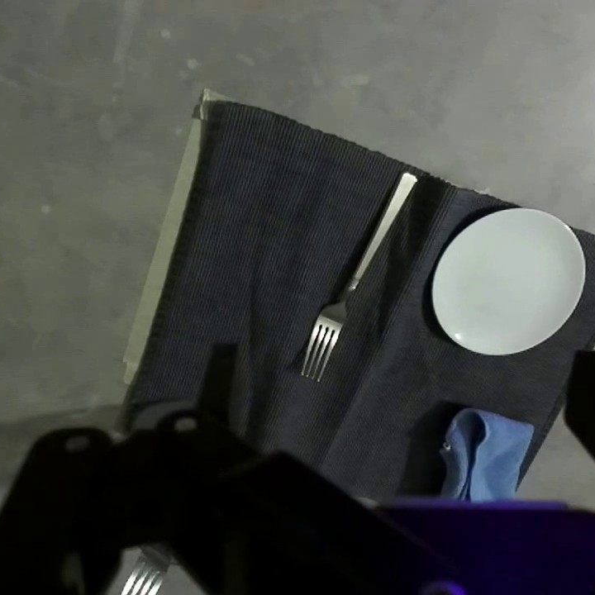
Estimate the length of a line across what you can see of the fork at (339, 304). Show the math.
True size ≈ 20.5 cm
Edges: (305, 376), (403, 173)
Size in the image = √((403 − 305)² + (376 − 173)²) = 225 px
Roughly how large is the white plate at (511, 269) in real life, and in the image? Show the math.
True size ≈ 14.1 cm
Edges: (437, 317), (580, 245)
Size in the image = √((580 − 437)² + (317 − 245)²) = 160 px
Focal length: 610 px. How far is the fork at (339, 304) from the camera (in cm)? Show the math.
Distance = focal length × true size ÷ size in the image = 610 × 20.5 ÷ 225 = 55.6 cm
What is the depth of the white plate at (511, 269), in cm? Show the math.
Distance = focal length × true size ÷ size in the image = 610 × 14.1 ÷ 160 = 53.8 cm
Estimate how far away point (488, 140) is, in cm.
51.6
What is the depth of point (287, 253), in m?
0.534
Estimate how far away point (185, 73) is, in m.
0.477
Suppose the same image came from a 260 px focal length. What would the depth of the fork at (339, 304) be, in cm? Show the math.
Distance = focal length × true size ÷ size in the image = 260 × 20.5 ÷ 225 = 23.7 cm
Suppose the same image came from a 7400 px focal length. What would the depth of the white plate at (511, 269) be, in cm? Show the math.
Distance = focal length × true size ÷ size in the image = 7400 × 14.1 ÷ 160 = 652.1 cm
